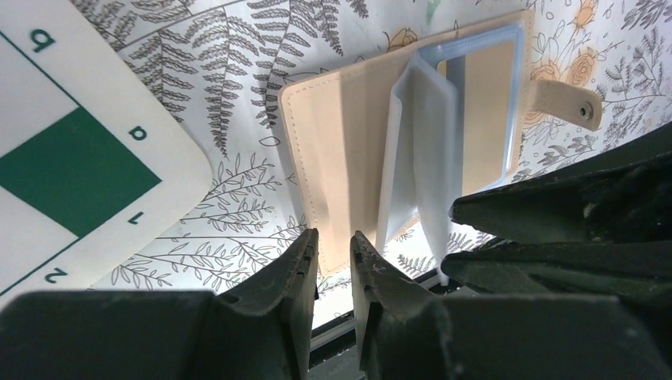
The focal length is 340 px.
### Is the point at (269, 285) farther from the camera than the point at (143, 234), or is it the other way around?
A. the point at (269, 285)
B. the point at (143, 234)
B. the point at (143, 234)

### which is deeper the point at (98, 186) or the point at (280, 137)
A. the point at (280, 137)
B. the point at (98, 186)
A. the point at (280, 137)

### Can you tell if the point at (647, 316) is closer to the camera than the point at (129, 229)?
A. Yes
B. No
A. Yes

